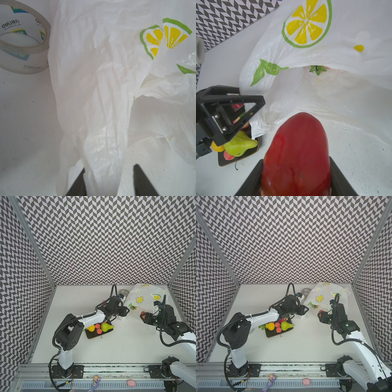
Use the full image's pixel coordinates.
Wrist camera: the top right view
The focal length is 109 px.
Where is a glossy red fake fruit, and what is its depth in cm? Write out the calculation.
Pixel: (296, 149)
Edges: (265, 154), (328, 154)
Size in pixels = 328 - 265 = 63 px
True size ≈ 4.5 cm
Depth = focal length * true size / size in pixels = 109 * 4.5 / 63 = 7.8 cm
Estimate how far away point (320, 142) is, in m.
0.081
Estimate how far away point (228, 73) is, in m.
0.482
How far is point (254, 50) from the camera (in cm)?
17.6
